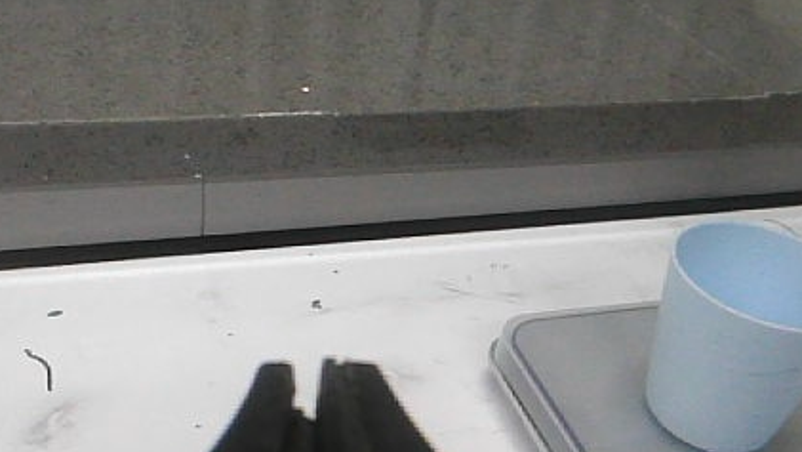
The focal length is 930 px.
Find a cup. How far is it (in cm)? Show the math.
Position in the image: (705, 391)
Opposite edges: (686, 442), (789, 235)
Size in pixels = sqrt((789 - 686)**2 + (442 - 235)**2) = 231 px
True size ~ 10.2 cm
Distance = focal length * true size / size in pixels = 930 * 10.2 / 231 = 41.1 cm
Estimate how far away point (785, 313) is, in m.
0.409
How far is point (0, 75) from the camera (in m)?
0.548
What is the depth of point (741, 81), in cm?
63.4
